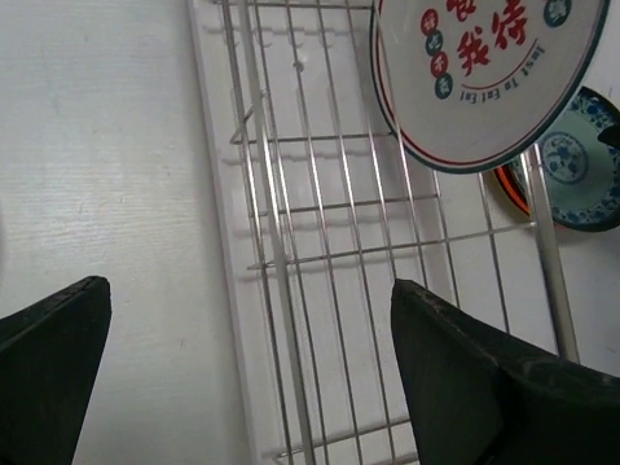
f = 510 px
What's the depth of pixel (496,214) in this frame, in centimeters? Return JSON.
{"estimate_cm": 49.2}
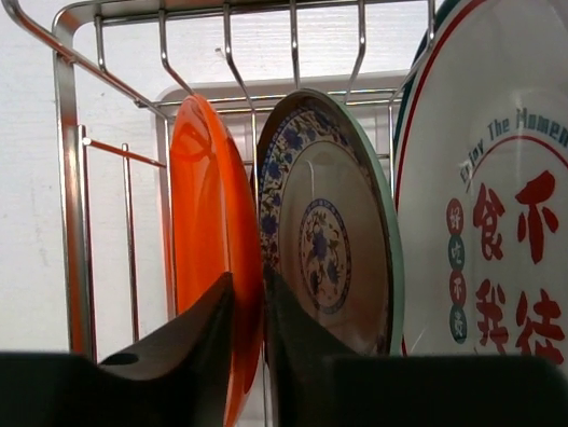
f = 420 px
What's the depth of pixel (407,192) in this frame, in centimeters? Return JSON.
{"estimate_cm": 23.1}
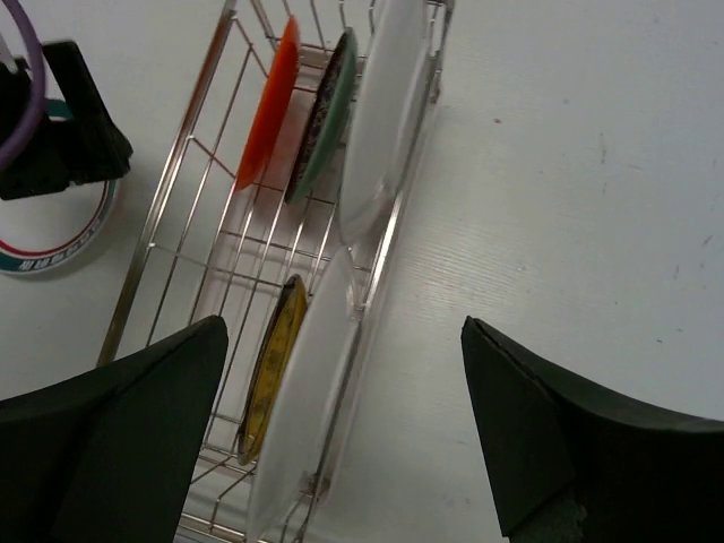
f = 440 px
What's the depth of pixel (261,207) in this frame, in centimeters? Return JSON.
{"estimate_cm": 46.1}
